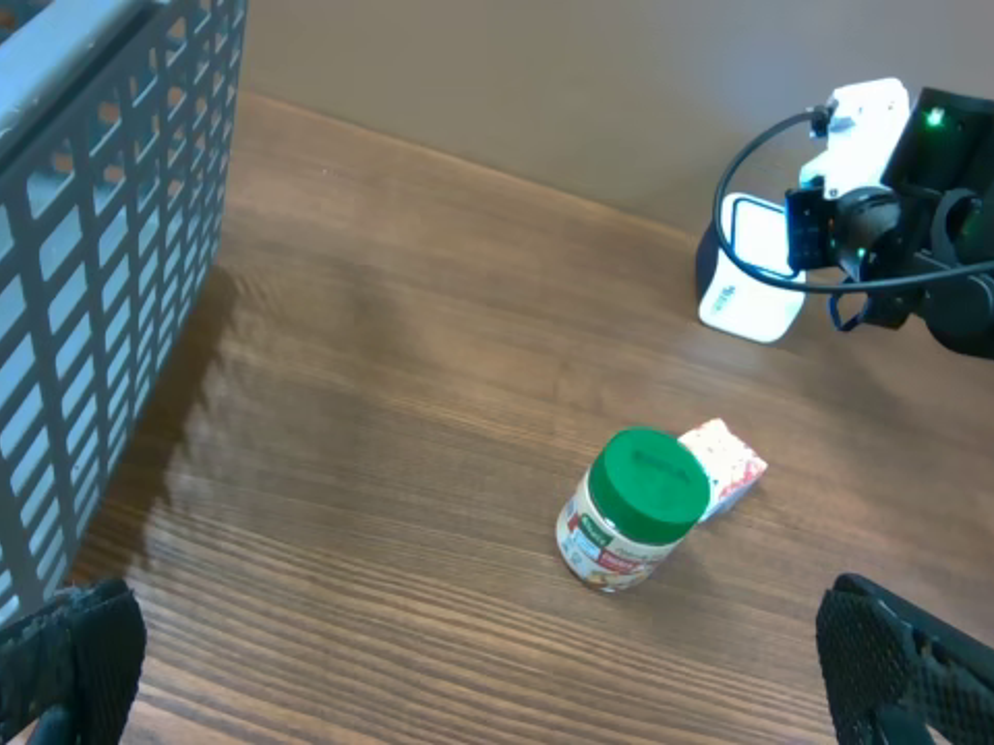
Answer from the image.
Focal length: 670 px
- How far would my fingertips travel in a straight line to get to the jar?
- 280 mm
